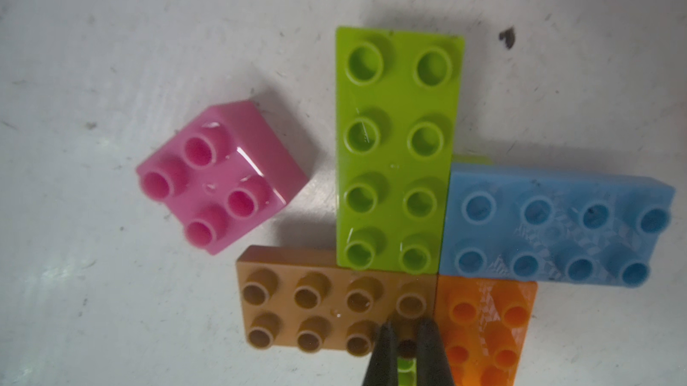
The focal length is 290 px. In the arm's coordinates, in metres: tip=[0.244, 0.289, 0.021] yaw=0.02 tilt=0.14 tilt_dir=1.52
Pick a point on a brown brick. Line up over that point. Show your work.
Brown brick: pixel (331, 303)
Going straight down, the gripper lands at: (389, 297)
Offset right in the image ≈ -0.020 m
Offset up in the image ≈ 0.011 m (as if seen from straight overhead; perspective puts the point's pixel below the landing spot)
Image right, in the arm's axes = (cos(yaw), sin(yaw)) = (cos(0.02), sin(0.02)) = (1.000, 0.020)
Image up, in the arm's axes = (-sin(yaw), cos(yaw)) = (-0.020, 1.000)
Move = offset right · image right + offset up · image up = -0.020 · (1.000, 0.020) + 0.011 · (-0.020, 1.000) = (-0.020, 0.011) m
Goal = tip + move = (0.244, 0.289) + (-0.020, 0.011) = (0.224, 0.300) m
Length of the move = √((-0.020)² + 0.011²) = 0.023 m
Lined up already (within 0.02 m)? 0.023 ≥ 0.02, so no
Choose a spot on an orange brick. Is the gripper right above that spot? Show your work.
Orange brick: pixel (487, 330)
Going straight down, the gripper lands at: (389, 297)
Offset right in the image ≈ 0.030 m
Offset up in the image ≈ 0.002 m
Image right, in the arm's axes = (cos(yaw), sin(yaw)) = (cos(0.02), sin(0.02)) = (1.000, 0.020)
Image up, in the arm's axes = (-sin(yaw), cos(yaw)) = (-0.020, 1.000)
Move = offset right · image right + offset up · image up = 0.030 · (1.000, 0.020) + 0.002 · (-0.020, 1.000) = (0.030, 0.003) m
Goal = tip + move = (0.244, 0.289) + (0.030, 0.003) = (0.274, 0.292) m
Length of the move = √(0.030² + 0.003²) = 0.030 m
Lined up (within 0.02 m)? 0.030 ≥ 0.02, so no
